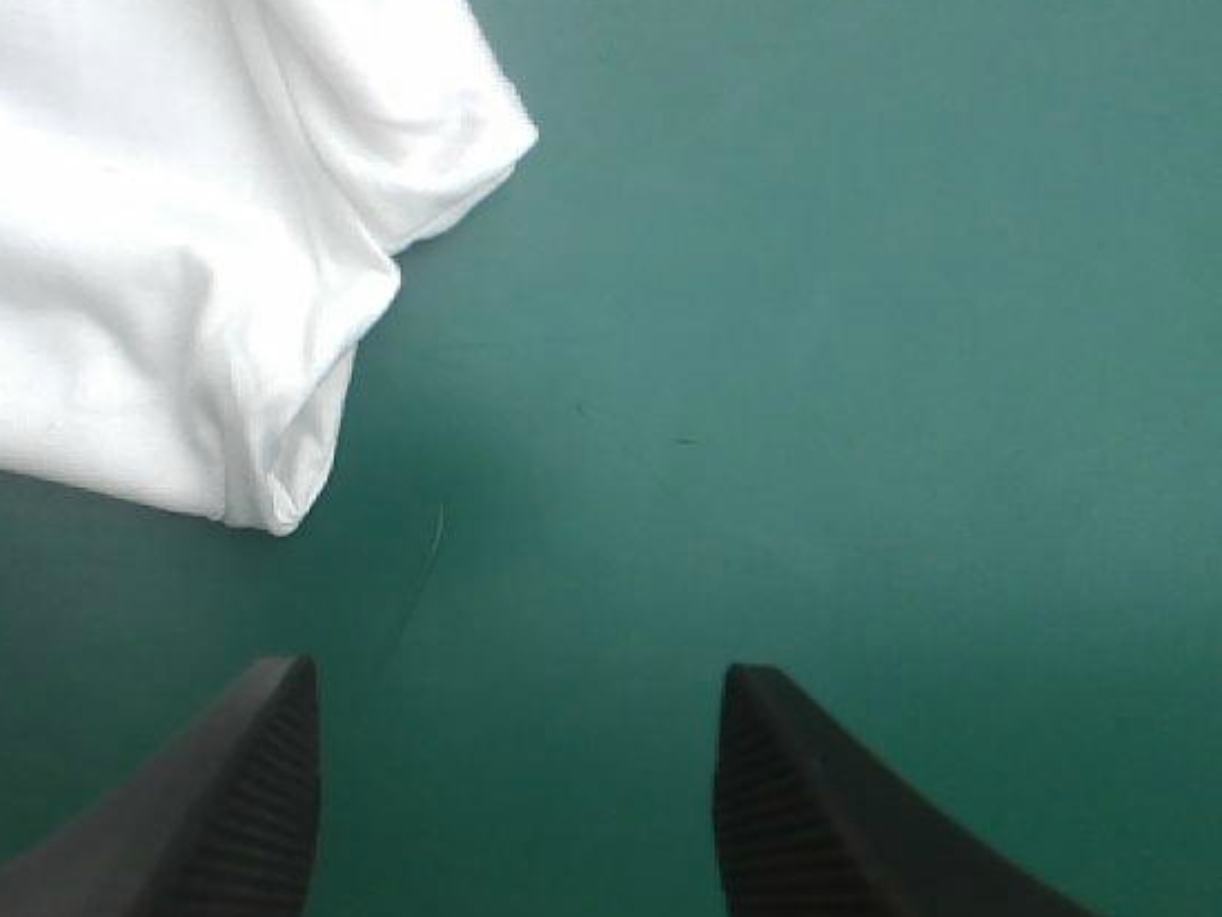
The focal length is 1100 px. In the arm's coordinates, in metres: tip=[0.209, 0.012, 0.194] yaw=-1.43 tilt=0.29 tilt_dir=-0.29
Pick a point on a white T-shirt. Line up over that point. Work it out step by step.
White T-shirt: pixel (112, 203)
Going straight down, the gripper lands at: (444, 548)
Error right in the picture ≈ -0.066 m
Error up in the picture ≈ 0.069 m
Picture right, in the arm's axes = (cos(yaw), sin(yaw)) = (cos(-1.43), sin(-1.43)) = (0.140, -0.990)
Picture up, in the arm's axes = (-sin(yaw), cos(yaw)) = (0.990, 0.140)
Move = error right × picture right + error up × picture up = -0.066 × (0.140, -0.990) + 0.069 × (0.990, 0.140) = (0.059, 0.075) m
Goal = tip + move = (0.209, 0.012) + (0.059, 0.075) = (0.268, 0.087) m
Distance to move = √(0.059² + 0.075²) = 0.095 m
Lined up already (within 0.02 m)? 0.095 ≥ 0.02, so no
